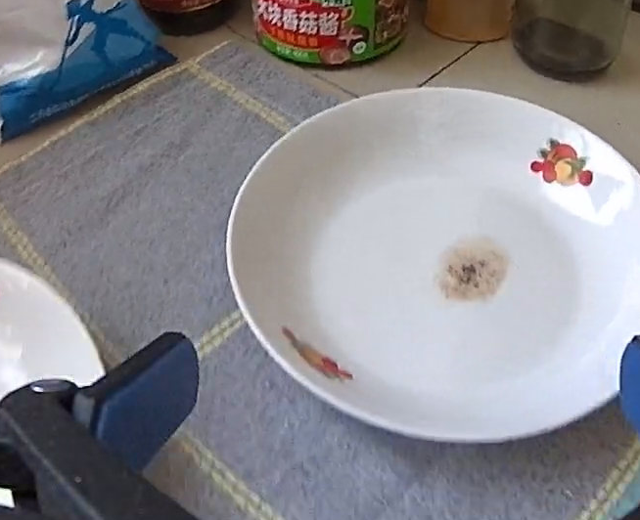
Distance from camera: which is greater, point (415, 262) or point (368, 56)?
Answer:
Point (368, 56) lies farther out.
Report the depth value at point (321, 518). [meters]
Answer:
The camera is 0.254 m from point (321, 518).
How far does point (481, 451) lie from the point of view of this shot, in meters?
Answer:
Roughly 0.268 m.
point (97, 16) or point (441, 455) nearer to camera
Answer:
It looks like point (441, 455) is nearer.
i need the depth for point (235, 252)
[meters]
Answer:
0.286 m.
